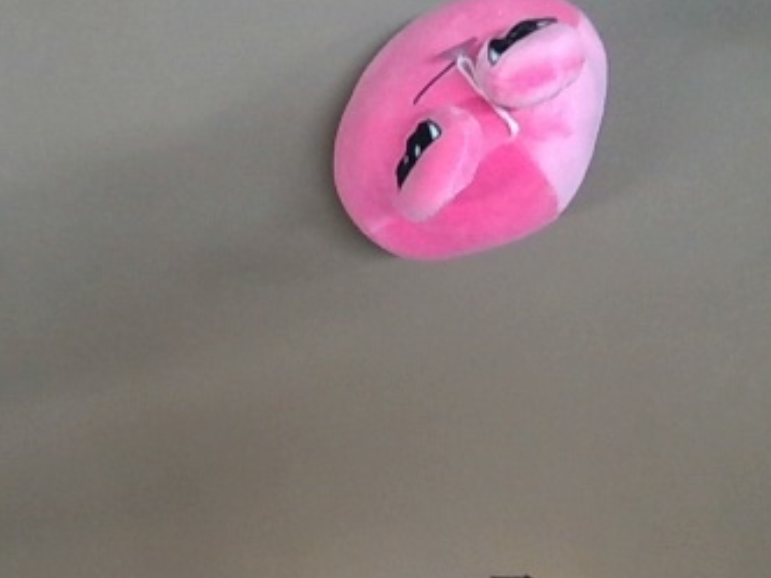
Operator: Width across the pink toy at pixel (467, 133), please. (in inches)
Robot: Somewhere near 6.9 inches.
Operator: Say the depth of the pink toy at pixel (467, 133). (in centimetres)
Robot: Approximately 46.6 centimetres.
